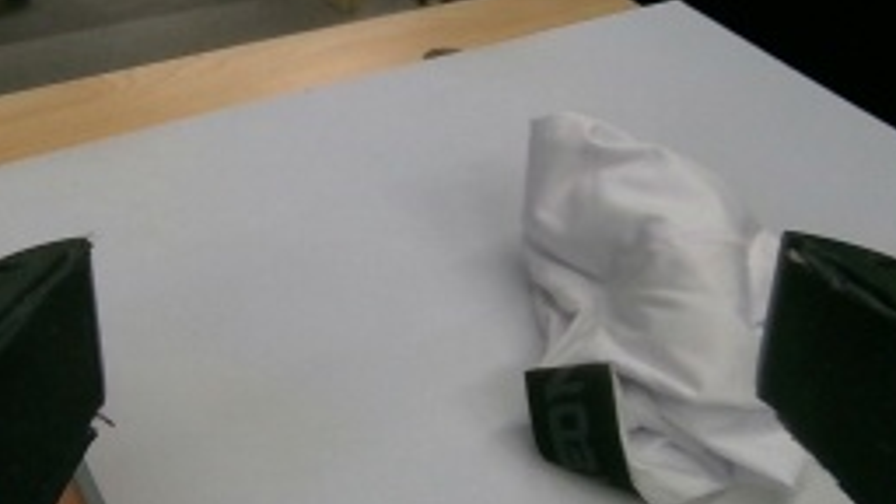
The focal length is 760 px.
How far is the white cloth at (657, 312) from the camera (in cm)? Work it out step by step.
Real span ≈ 16.0 cm
Endpoints: (635, 143), (682, 500)
Span in pixels = sqrt((682 - 635)^2 + (500 - 143)^2) = 360 px
Distance = focal length * real span / span in pixels = 760 * 16.0 / 360 = 33.8 cm
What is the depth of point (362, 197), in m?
0.44
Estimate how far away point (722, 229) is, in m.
0.33
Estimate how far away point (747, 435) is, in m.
0.31
